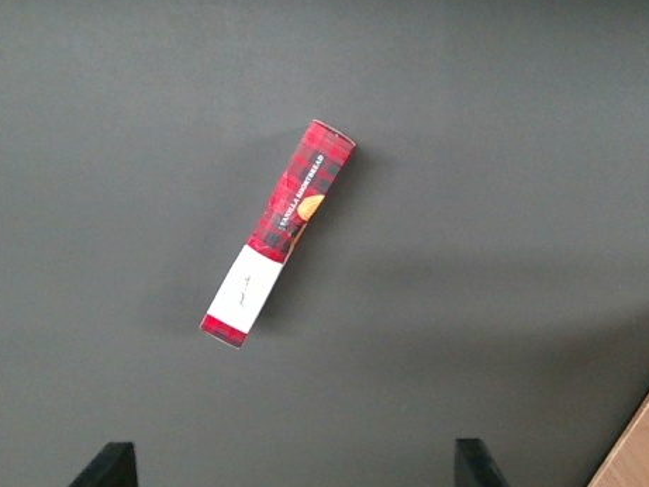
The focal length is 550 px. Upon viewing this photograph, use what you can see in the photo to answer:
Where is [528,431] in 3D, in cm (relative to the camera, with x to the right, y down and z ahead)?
(23.0, 21.2, 60.1)

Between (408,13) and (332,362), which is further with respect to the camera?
(332,362)

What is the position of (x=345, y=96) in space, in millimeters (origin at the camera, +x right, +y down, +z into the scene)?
(20, -139, 526)

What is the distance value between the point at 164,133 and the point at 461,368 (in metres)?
0.39

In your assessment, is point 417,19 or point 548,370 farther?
point 548,370

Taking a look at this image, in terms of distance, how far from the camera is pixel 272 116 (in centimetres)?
53.0

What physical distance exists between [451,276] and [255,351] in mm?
222

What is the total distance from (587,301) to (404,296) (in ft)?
0.64

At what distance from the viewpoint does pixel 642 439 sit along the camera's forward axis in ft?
1.84

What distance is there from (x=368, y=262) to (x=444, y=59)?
208mm

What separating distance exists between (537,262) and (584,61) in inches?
7.80

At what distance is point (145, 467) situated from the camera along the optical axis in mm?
644

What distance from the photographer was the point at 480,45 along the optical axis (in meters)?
0.52

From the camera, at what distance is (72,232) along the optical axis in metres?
0.56

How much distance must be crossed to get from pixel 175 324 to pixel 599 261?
0.45m

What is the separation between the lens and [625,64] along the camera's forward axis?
520 mm

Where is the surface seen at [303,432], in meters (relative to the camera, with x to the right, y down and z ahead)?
(-0.024, 0.211, 0.599)

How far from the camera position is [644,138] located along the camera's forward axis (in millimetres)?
534

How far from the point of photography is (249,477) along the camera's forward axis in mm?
612

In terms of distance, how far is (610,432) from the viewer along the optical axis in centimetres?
59.9

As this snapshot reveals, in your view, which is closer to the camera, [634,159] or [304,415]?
[634,159]
